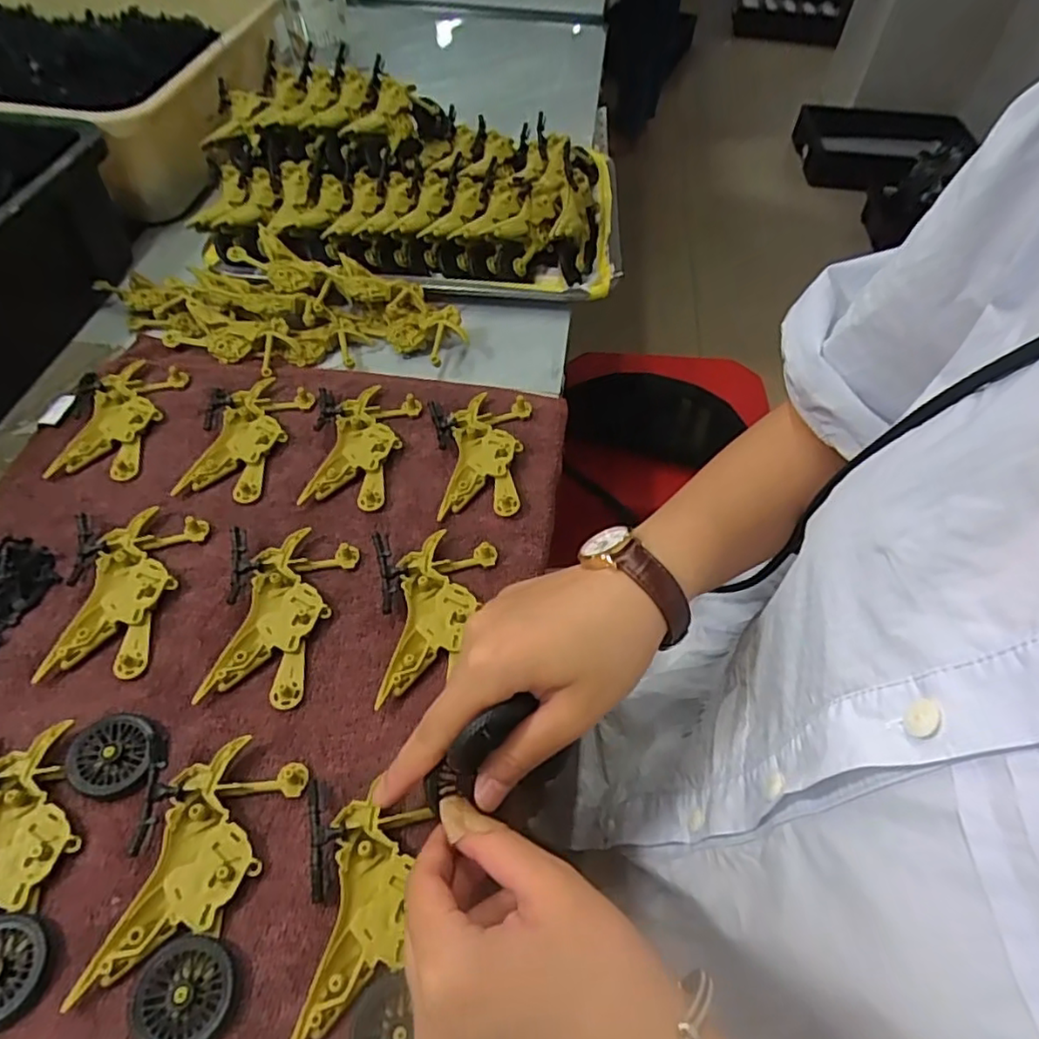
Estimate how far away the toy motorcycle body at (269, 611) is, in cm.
34.1
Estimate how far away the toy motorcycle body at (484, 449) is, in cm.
41.4
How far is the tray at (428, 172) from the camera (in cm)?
55.6
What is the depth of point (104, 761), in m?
0.290
